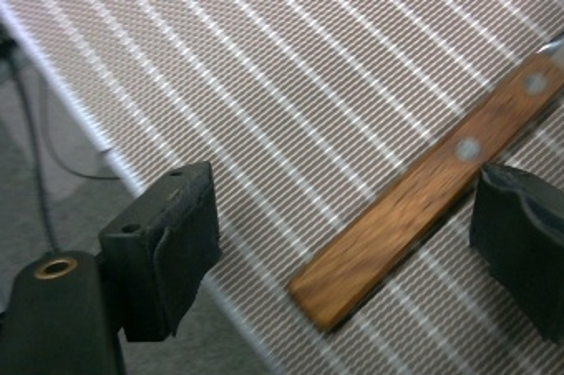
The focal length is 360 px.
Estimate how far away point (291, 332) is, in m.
0.100
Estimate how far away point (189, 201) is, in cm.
8.4
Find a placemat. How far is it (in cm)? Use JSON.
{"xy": [299, 92], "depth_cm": 11.6}
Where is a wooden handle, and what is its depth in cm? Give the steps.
Pixel: (340, 266)
Opposite edges: (305, 311), (553, 64)
Size in pixels = √((553 - 305)² + (311 - 64)²) = 350 px
Actual size ≈ 10.6 cm
Depth = focal length × actual size / size in pixels = 360 × 10.6 / 350 = 10.9 cm
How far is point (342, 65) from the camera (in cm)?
11.8
